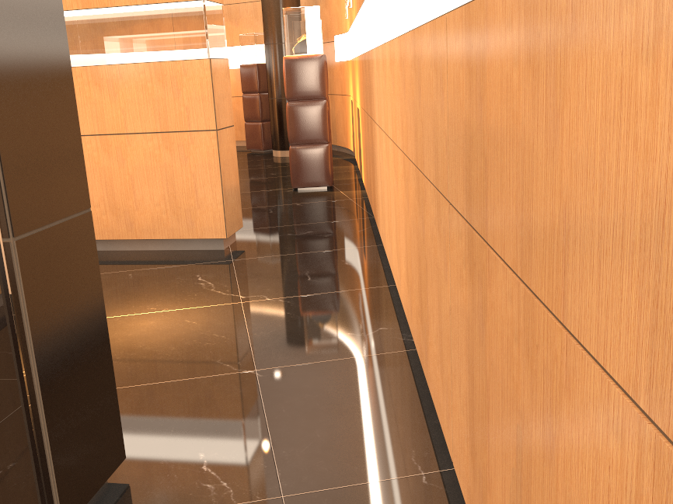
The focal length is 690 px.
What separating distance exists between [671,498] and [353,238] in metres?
4.83

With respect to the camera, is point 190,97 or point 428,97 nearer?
point 428,97

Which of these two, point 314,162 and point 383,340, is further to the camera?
point 314,162

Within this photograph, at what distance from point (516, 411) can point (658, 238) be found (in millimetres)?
699

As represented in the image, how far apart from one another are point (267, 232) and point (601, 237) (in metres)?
5.13

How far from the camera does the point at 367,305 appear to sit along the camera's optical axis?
3949 mm

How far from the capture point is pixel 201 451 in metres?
2.51

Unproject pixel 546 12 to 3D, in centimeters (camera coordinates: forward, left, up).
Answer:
(100, -31, 35)

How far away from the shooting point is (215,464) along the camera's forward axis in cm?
242

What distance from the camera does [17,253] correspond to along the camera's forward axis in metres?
1.80

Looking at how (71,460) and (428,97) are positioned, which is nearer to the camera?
(71,460)

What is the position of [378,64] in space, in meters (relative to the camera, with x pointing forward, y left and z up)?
(4.32, -0.27, 1.19)

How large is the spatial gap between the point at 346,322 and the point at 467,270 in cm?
201

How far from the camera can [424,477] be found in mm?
2279

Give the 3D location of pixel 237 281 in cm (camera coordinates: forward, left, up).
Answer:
(454, 65, -19)

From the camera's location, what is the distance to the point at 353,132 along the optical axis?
10.1m

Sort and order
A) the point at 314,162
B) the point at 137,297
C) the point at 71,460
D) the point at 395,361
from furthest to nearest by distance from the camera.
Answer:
the point at 314,162 → the point at 137,297 → the point at 395,361 → the point at 71,460

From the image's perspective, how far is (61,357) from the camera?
6.58ft

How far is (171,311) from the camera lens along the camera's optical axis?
4023 millimetres

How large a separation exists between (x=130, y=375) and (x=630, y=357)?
9.06ft

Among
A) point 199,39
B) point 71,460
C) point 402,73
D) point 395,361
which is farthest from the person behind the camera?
point 199,39

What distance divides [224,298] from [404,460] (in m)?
2.09

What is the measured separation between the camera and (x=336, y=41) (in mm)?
10799
